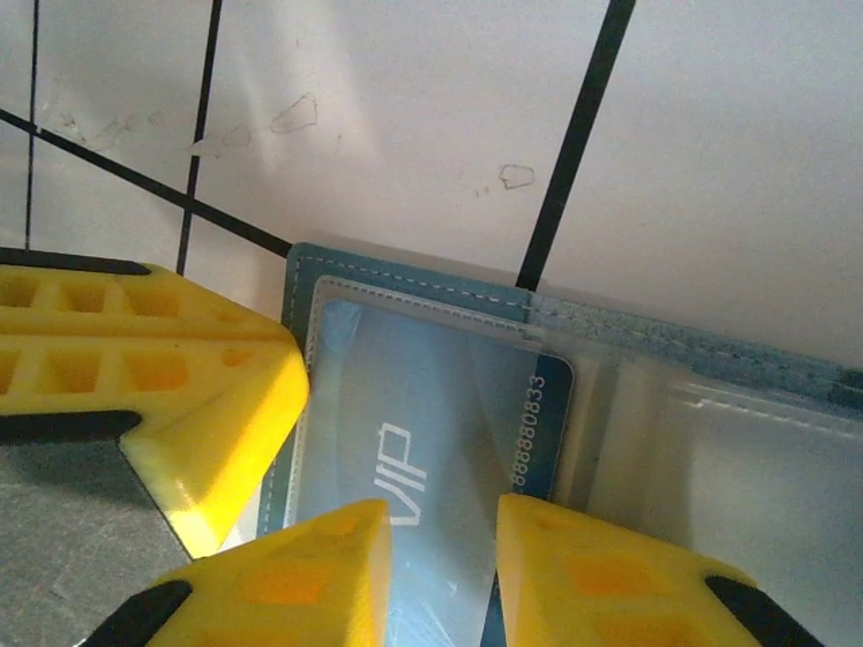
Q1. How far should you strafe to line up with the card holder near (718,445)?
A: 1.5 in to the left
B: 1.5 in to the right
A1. B

